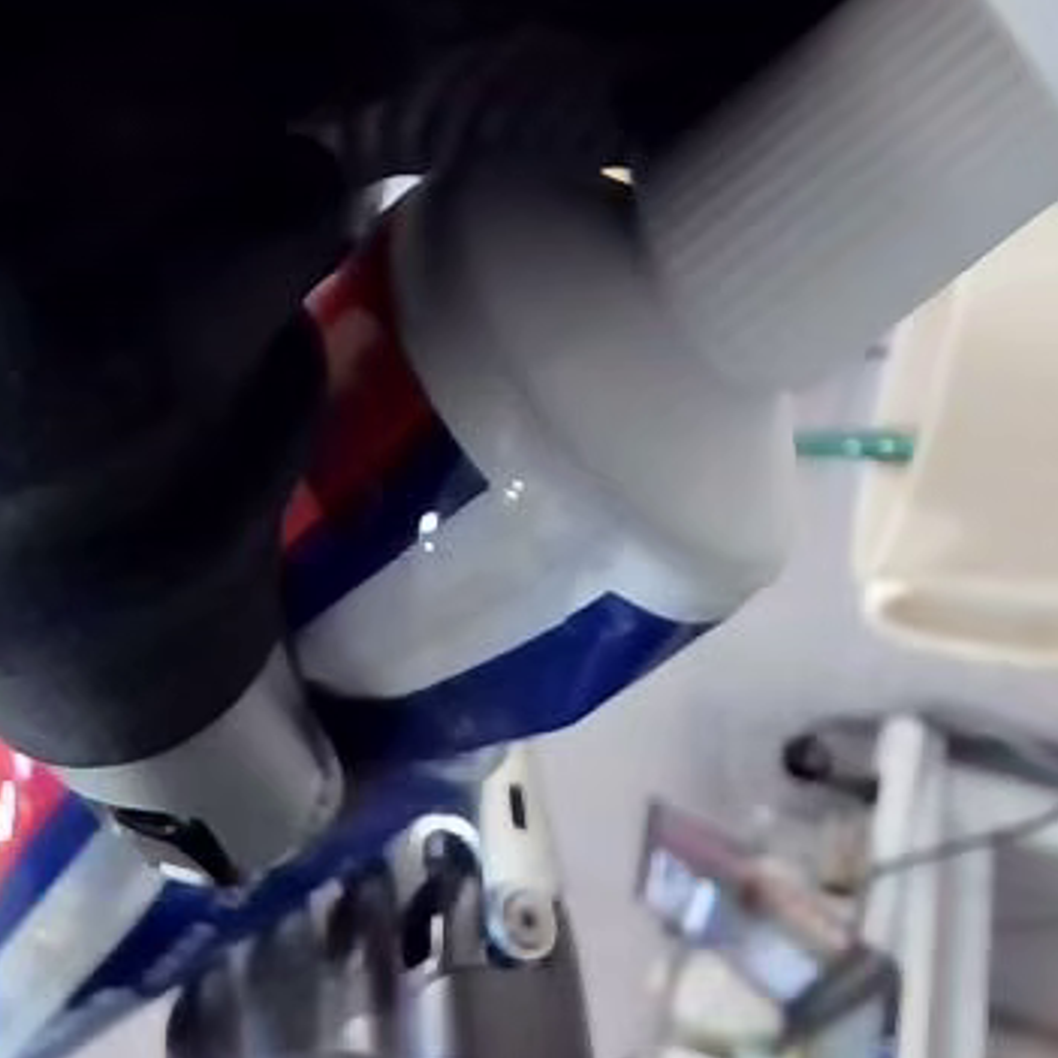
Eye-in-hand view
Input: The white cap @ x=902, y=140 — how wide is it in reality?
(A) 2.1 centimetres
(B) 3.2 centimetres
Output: (A)
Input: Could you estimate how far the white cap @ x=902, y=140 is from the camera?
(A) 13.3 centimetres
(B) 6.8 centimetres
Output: (B)
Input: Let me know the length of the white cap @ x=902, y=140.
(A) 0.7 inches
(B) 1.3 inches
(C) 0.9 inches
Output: (B)
